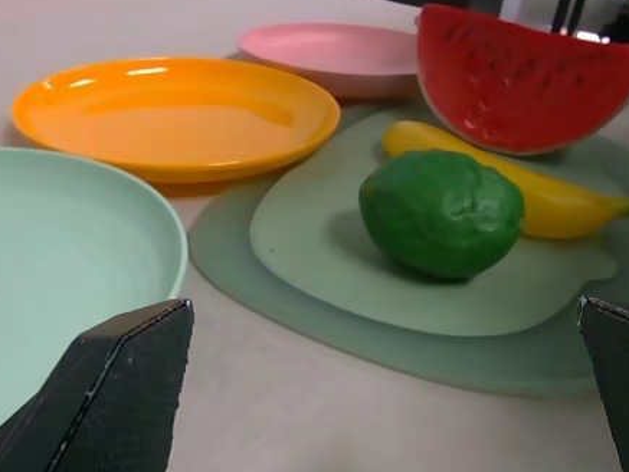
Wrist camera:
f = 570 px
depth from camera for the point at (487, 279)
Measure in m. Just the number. 0.248
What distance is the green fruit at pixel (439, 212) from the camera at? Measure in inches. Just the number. 8.7
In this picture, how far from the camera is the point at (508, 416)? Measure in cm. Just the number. 18.8
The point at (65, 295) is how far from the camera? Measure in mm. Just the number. 218
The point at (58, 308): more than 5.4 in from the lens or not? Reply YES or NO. YES
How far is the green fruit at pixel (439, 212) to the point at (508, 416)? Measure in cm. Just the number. 8.0
